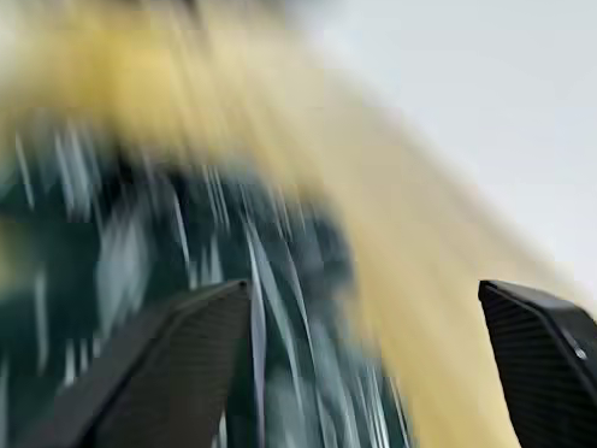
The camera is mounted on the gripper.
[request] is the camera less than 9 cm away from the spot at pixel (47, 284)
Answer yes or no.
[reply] no
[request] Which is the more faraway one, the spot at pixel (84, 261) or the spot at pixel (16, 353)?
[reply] Probably the spot at pixel (84, 261).
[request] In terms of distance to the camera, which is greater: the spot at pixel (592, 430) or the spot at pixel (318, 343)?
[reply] It would be the spot at pixel (318, 343).
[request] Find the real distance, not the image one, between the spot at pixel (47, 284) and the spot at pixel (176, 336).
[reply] 17.0 cm or so.
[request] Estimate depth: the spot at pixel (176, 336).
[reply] About 6.6 cm.
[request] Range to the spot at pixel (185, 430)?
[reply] Its depth is about 6.8 cm.
